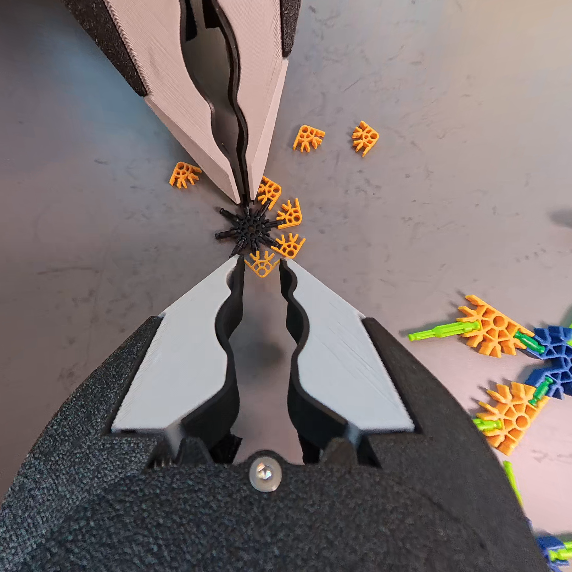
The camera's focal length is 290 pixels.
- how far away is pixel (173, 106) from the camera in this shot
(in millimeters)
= 118
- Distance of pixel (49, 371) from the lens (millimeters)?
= 153
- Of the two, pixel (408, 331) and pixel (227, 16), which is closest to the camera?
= pixel (227, 16)
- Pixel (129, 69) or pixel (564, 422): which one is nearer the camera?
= pixel (129, 69)
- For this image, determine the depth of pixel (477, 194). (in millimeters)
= 174
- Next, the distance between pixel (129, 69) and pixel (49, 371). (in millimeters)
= 159
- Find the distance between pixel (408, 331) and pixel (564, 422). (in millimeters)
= 95
